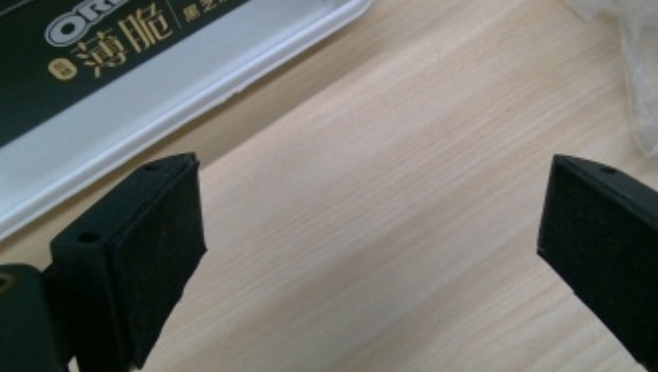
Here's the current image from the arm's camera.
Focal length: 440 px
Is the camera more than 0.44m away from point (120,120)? No
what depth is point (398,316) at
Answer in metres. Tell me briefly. The distance between the lens and point (398,316) is 0.162m.
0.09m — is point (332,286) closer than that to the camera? No
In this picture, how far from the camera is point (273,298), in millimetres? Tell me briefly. In this image, the depth of point (273,298) is roughly 165mm.
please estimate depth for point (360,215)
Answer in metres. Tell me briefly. Point (360,215) lies at roughly 0.173m from the camera.
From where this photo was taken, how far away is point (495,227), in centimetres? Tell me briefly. The estimated depth of point (495,227) from the camera is 17.1cm.
